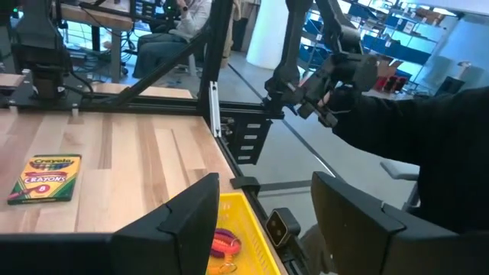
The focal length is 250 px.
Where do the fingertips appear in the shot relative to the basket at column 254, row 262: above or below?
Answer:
In the shot, the fingertips are above the basket at column 254, row 262.
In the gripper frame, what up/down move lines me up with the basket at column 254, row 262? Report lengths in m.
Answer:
It's 0.219 m down.
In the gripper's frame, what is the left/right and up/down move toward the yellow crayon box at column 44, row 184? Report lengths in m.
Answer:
Move 0.319 m left and 0.136 m down.
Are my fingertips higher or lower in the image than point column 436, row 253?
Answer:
The fingertips are higher in the image.
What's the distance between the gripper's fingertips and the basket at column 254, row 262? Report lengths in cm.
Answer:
27.5 cm from the fingertips.
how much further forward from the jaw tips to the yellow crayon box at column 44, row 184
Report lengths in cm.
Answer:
Close to 23.0 cm.
